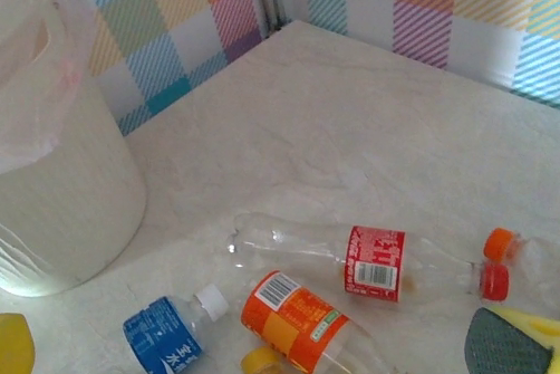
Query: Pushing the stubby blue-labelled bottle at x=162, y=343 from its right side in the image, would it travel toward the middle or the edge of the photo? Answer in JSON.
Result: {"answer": "the edge"}
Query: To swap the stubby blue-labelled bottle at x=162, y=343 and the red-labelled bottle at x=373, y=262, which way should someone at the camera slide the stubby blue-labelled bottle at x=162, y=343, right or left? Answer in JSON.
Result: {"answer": "right"}
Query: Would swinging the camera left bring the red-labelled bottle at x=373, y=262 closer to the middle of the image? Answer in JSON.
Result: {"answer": "no"}
